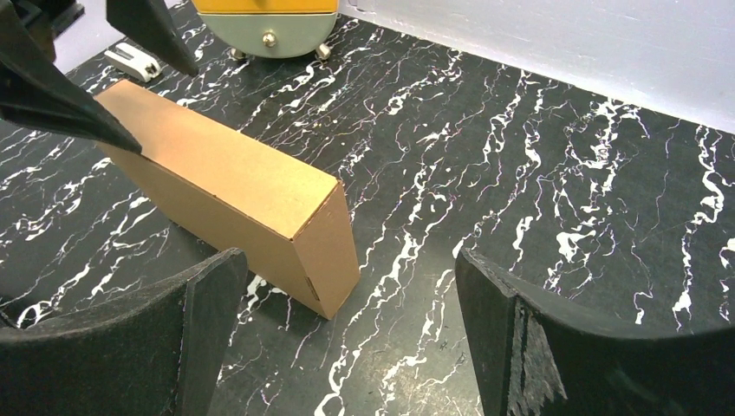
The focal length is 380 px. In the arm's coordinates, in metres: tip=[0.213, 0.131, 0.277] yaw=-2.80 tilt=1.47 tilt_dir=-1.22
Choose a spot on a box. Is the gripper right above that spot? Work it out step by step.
Box: pixel (253, 201)
Spot straight below the gripper: (377, 382)
Gap right in the picture ~ -0.079 m
Gap up in the picture ~ 0.089 m
Picture right, in the arm's axes = (cos(yaw), sin(yaw)) = (cos(-2.80), sin(-2.80)) = (-0.942, -0.335)
Picture up, in the arm's axes = (-sin(yaw), cos(yaw)) = (0.335, -0.942)
Move = gap right * picture right + gap up * picture up = -0.079 * (-0.942, -0.335) + 0.089 * (0.335, -0.942) = (0.104, -0.057) m
Goal = tip + move = (0.213, 0.131) + (0.104, -0.057) = (0.317, 0.074) m
Distance to move = sqrt(0.104**2 + (-0.057)**2) = 0.119 m
Lined up (within 0.02 m)? 0.119 >= 0.02, so no
